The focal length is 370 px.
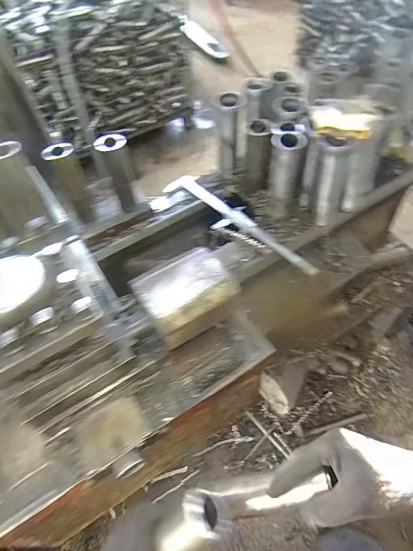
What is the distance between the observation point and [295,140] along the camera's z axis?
0.657 m

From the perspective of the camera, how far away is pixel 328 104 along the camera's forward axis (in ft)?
2.331

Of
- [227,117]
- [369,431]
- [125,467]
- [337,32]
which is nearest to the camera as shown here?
[125,467]

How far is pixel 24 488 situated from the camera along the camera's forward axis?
511mm

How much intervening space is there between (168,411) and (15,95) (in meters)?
2.195

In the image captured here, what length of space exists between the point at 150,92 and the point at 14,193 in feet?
5.677

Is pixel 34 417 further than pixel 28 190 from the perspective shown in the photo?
No

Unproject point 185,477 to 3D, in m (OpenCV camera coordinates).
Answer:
(-0.070, 0.685, 1.259)

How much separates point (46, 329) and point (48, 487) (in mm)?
245

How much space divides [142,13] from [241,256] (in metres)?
1.679

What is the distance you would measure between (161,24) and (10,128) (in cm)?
105.4

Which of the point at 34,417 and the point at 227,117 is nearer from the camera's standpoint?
the point at 34,417

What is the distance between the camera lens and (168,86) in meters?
2.163

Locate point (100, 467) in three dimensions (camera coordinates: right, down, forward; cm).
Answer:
(-14.4, 26.0, 50.2)

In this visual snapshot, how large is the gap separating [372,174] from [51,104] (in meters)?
1.652

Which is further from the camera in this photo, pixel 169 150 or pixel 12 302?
pixel 169 150

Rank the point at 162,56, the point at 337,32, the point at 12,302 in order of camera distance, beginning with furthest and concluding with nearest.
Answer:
the point at 337,32 > the point at 162,56 > the point at 12,302

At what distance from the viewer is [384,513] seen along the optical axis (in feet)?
1.130

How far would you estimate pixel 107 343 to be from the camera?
0.522 meters

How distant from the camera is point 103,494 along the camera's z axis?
619mm

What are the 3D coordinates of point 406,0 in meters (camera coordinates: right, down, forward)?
(0.980, -1.343, 1.816)

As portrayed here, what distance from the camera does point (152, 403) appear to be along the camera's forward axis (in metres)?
0.556

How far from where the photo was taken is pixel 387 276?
3.473 feet
